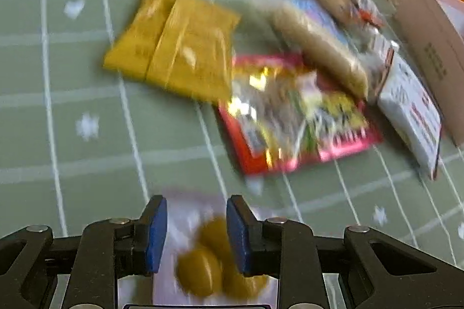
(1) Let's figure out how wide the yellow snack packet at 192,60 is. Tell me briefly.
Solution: Around 5.1 cm across.
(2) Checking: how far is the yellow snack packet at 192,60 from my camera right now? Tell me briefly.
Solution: I'd estimate 24.2 cm.
